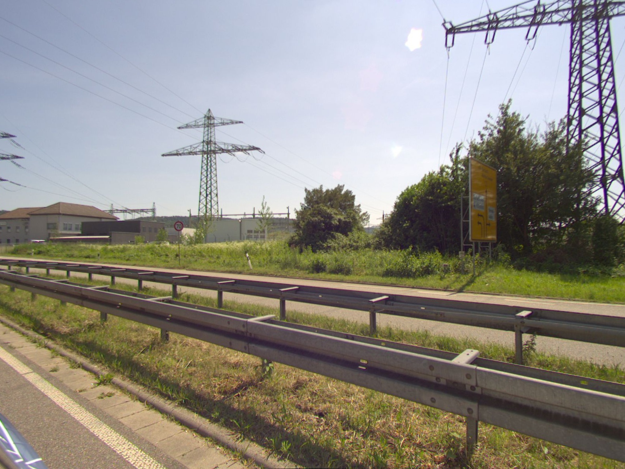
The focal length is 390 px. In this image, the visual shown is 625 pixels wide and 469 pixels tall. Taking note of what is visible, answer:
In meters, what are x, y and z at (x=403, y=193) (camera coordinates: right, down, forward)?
(6.54, -2.87, 27.99)

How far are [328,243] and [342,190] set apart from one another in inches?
379

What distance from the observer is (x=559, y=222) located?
2185 cm

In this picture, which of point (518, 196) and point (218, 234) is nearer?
point (518, 196)

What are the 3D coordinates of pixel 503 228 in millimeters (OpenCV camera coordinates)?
(11699, -343, 23926)

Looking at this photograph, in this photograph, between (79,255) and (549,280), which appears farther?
(79,255)

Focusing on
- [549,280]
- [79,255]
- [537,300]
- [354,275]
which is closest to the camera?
[537,300]

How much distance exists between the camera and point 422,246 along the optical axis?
24661 mm

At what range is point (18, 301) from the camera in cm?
900

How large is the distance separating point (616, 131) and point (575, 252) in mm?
10778

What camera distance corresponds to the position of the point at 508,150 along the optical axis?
75.5 feet

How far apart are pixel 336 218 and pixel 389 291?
16792 mm

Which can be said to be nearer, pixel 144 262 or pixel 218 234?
pixel 144 262

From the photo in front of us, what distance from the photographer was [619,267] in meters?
18.2

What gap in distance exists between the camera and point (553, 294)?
13142mm

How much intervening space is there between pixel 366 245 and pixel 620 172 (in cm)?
1678

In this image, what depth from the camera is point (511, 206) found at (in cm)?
2215

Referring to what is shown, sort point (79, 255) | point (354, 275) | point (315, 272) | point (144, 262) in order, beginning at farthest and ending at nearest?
1. point (79, 255)
2. point (144, 262)
3. point (315, 272)
4. point (354, 275)

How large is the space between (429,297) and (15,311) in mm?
11102

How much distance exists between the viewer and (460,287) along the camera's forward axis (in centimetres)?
1496

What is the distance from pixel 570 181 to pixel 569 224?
2.96 meters

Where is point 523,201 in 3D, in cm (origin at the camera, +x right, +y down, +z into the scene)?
(1217, -183, 2255)

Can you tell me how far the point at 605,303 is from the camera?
1171 centimetres
